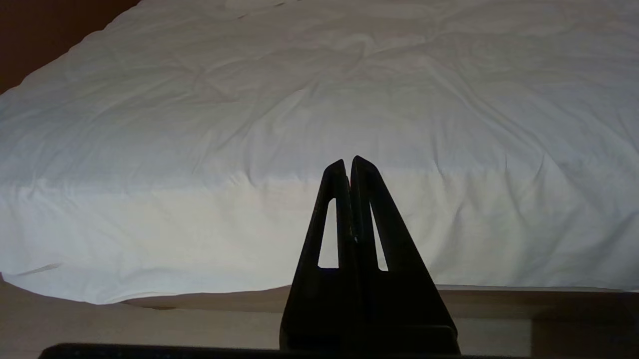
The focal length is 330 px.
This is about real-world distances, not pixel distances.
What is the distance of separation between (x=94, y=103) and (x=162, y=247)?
29.1 centimetres

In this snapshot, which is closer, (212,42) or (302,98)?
(302,98)

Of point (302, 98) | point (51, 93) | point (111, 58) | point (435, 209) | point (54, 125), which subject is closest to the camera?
point (435, 209)

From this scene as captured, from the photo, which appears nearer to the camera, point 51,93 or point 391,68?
point 391,68

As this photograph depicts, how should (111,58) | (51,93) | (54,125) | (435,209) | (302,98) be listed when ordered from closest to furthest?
(435,209), (302,98), (54,125), (51,93), (111,58)

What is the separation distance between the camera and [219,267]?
498 mm

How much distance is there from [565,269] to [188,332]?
80.0cm

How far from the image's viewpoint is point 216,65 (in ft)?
1.981

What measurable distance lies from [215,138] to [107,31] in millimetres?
738

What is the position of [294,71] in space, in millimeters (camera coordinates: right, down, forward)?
(-40, -183, 530)

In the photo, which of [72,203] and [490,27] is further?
[490,27]

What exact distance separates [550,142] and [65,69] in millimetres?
924

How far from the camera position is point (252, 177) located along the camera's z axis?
407mm

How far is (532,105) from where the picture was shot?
383 mm

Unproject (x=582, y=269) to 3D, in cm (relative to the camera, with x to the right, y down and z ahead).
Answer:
(33.4, 10.9, 40.9)

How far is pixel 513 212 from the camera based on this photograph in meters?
0.375

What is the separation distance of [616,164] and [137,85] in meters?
0.715

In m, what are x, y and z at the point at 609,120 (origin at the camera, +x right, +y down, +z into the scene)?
(0.316, -0.069, 0.351)

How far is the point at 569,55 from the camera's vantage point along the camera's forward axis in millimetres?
443

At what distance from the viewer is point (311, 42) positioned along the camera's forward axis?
617mm

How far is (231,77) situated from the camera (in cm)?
55.6

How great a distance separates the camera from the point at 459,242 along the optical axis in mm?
404

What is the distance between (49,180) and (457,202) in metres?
0.558
